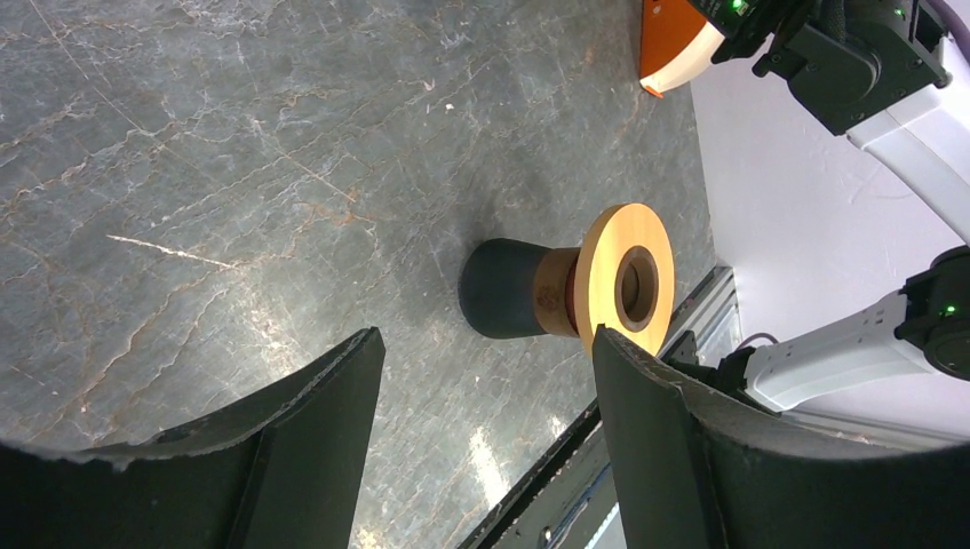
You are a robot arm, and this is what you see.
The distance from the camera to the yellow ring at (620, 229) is 33.0 centimetres.
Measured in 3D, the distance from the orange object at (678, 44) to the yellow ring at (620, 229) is 39.3 centimetres.
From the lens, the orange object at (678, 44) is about 59.7 centimetres away.
